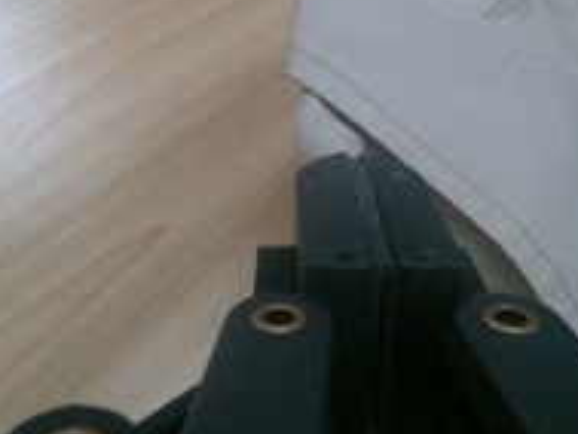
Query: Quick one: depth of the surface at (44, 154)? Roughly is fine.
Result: About 18 centimetres.
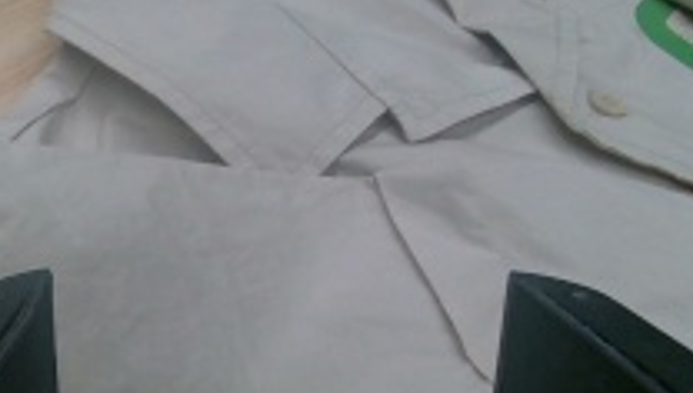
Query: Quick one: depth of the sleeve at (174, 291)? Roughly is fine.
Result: About 14 centimetres.
